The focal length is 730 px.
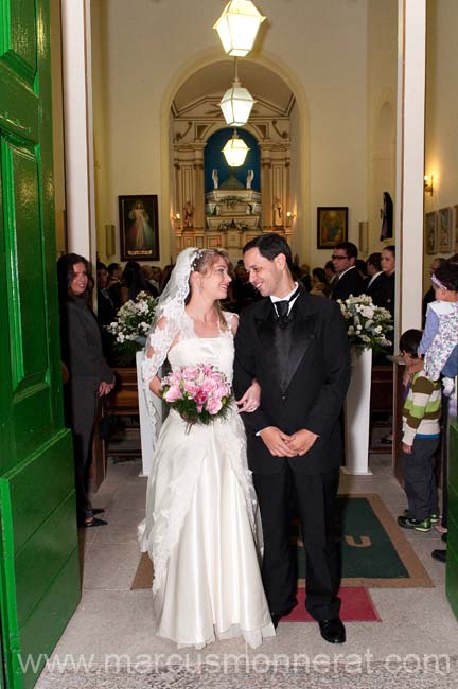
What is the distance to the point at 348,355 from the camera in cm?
366

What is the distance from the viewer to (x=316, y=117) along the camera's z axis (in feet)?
52.0

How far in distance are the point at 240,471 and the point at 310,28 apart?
45.4ft

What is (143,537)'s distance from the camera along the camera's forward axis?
4848mm

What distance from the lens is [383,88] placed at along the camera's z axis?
564 inches

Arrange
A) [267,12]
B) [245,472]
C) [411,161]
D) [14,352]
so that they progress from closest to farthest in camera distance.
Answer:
1. [14,352]
2. [245,472]
3. [411,161]
4. [267,12]

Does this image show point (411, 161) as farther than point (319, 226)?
No

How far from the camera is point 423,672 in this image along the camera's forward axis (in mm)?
3406

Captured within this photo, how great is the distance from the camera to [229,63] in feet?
59.4

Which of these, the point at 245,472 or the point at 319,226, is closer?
the point at 245,472

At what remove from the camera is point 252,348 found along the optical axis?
3.77 metres

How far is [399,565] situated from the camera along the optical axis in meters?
4.74

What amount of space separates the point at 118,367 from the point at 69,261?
221 cm

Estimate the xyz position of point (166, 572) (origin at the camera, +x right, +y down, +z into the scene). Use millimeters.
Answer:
(-322, 1185, 3764)

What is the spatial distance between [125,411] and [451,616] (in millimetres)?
4050

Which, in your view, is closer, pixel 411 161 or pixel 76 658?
pixel 76 658

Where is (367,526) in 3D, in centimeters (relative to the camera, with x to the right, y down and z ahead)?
(105, 138, 552)

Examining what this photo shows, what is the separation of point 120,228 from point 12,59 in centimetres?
1249

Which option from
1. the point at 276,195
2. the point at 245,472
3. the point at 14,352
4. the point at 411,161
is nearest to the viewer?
the point at 14,352

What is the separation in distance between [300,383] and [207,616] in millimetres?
1255

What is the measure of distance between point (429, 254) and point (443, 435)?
7.19 m

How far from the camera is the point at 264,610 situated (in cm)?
368

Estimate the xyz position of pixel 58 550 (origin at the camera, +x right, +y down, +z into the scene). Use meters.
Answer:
(-0.86, 1.04, 3.67)
